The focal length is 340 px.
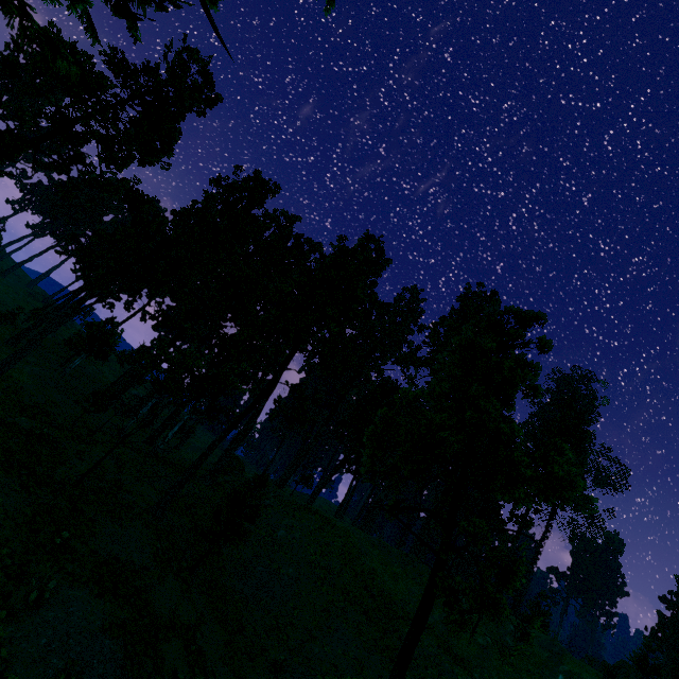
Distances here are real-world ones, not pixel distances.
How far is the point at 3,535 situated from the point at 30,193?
3788 inches

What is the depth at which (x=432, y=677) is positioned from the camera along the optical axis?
2347 centimetres

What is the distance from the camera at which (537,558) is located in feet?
213

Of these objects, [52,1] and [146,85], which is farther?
[146,85]

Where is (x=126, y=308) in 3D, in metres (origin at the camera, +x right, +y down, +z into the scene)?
(-40.30, -5.93, 64.31)

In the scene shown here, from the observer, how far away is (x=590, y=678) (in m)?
29.9

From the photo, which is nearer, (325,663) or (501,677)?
(325,663)

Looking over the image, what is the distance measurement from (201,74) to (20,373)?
117 feet

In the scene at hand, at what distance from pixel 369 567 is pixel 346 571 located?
14.7 feet

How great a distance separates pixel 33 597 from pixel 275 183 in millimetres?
36679

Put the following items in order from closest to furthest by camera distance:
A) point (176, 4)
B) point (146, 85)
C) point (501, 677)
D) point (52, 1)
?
point (52, 1) < point (176, 4) < point (501, 677) < point (146, 85)

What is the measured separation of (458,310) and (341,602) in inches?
1672

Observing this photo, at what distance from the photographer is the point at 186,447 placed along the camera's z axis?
209ft

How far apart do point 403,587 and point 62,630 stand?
3110 cm

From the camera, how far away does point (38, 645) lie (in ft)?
30.3

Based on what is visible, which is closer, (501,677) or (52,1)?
(52,1)

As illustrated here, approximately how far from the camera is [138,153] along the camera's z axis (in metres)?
34.2

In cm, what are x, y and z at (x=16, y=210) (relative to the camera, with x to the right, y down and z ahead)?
(-7059, -2817, 7419)

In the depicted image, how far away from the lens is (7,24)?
16.3 m

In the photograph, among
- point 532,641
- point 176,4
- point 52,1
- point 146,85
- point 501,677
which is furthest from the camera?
point 146,85

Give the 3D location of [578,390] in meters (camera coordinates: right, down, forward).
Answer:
(55.36, 11.91, 78.56)

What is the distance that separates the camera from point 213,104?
125ft

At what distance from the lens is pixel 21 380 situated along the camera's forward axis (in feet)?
94.8
